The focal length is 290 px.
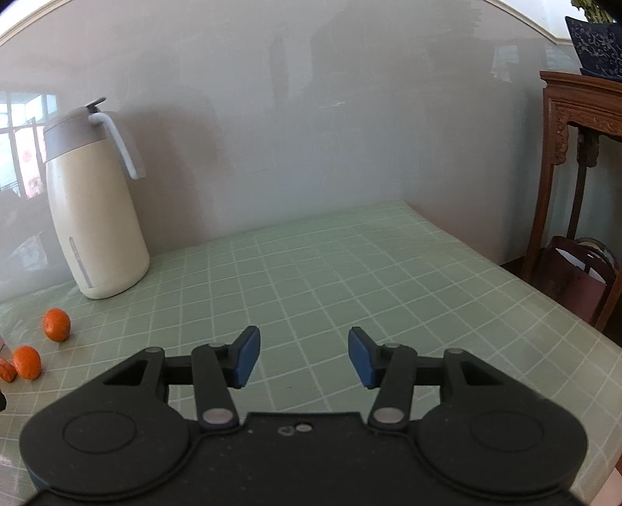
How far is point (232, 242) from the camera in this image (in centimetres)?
44.9

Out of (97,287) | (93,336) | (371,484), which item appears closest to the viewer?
(371,484)

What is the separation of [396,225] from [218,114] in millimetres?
334

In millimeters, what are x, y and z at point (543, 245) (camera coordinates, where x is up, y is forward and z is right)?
(55, 582, 639)

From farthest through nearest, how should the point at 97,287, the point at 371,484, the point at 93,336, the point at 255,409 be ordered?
the point at 97,287, the point at 93,336, the point at 255,409, the point at 371,484

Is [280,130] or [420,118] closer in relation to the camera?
[280,130]

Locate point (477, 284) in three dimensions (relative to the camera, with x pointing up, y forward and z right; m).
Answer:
(-0.022, 0.286, 0.194)

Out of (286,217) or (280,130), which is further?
(286,217)

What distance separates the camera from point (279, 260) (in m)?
0.38

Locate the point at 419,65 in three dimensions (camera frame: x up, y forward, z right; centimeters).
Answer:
(39.2, 43.7, 22.4)

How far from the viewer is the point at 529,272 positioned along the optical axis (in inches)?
24.31

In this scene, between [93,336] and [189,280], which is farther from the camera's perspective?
[189,280]

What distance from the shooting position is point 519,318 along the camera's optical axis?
0.739 ft

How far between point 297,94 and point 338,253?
273mm

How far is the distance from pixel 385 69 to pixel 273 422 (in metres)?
0.56

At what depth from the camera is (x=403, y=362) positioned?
0.267ft

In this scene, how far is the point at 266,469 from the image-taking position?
1.68 inches

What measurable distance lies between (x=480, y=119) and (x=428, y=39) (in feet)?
0.74

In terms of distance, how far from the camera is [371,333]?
24.8cm

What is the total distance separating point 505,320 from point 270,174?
0.40 m

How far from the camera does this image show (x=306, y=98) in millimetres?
424

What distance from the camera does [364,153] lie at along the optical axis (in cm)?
49.3

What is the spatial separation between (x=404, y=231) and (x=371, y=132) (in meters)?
0.20
